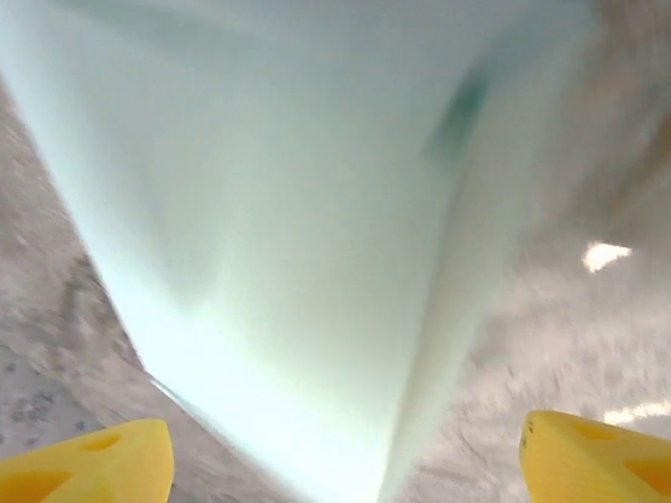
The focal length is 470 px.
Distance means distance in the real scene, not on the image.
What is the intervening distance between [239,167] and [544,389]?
0.108m

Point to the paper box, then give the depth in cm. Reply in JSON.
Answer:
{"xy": [280, 211], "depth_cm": 13.0}

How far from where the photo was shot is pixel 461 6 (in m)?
0.081

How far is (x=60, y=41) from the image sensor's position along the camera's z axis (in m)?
0.146

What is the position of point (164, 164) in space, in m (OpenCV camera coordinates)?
(-0.054, -0.027, 0.149)

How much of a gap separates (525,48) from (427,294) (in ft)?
0.211

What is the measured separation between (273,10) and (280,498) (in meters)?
0.366

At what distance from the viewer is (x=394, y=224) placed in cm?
11.5

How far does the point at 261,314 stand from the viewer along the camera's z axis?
16.6 centimetres

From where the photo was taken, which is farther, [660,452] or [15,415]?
[15,415]

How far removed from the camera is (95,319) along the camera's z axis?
31.6 centimetres

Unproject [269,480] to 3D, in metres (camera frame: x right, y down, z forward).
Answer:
(-0.049, 0.171, 0.348)

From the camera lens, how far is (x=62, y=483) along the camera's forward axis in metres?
0.069

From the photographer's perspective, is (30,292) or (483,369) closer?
(483,369)

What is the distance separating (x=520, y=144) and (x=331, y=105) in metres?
0.041

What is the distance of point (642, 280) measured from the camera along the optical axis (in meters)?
0.099

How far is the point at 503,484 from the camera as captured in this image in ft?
0.590

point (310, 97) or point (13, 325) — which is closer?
point (310, 97)
